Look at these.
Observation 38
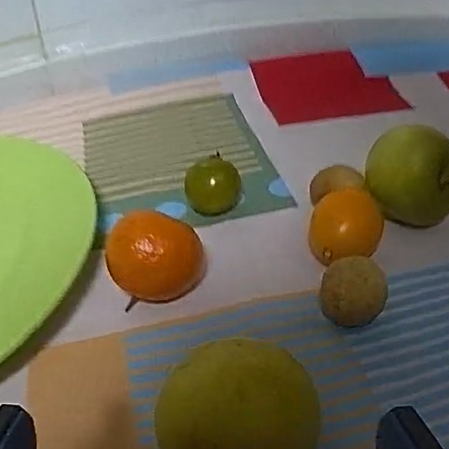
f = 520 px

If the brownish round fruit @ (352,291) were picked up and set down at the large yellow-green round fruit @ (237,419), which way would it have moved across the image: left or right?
left
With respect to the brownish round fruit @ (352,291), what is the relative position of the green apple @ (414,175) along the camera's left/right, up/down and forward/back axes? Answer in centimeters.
3.8 centimetres to the right / 5.1 centimetres up / 2.8 centimetres forward
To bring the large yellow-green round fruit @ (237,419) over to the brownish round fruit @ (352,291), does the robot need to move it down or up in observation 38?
up
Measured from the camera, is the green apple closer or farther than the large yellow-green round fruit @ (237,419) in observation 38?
farther
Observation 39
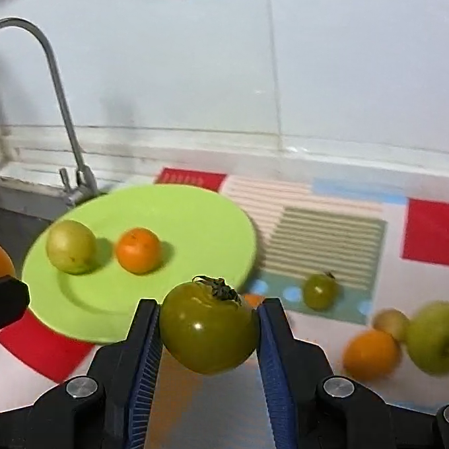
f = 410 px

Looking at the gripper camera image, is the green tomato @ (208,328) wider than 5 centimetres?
no
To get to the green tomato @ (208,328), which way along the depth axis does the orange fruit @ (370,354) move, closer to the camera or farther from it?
closer
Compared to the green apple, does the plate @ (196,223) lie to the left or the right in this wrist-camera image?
left
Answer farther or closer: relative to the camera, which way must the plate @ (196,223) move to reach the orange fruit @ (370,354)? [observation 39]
closer
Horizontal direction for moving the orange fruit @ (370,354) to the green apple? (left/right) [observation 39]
right
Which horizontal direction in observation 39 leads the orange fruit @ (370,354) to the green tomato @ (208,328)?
left
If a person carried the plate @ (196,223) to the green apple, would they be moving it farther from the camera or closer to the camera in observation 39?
closer
